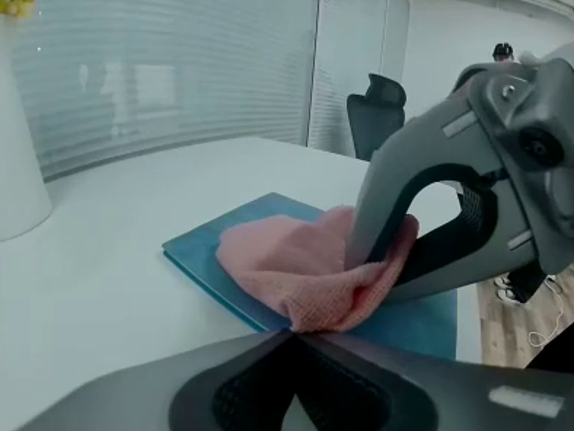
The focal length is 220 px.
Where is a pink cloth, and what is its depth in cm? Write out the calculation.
Location: (284, 261)
Edge pixels: (226, 269), (401, 269)
Span in the image = 401 - 226 = 175 px
Physical span: about 11.1 cm
Depth = focal length * physical span / span in the image = 220 * 11.1 / 175 = 14.0 cm
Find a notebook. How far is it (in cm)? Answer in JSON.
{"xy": [421, 325], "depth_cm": 12.8}
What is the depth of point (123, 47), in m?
0.313
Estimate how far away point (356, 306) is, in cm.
11.9
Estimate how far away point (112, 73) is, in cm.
32.3
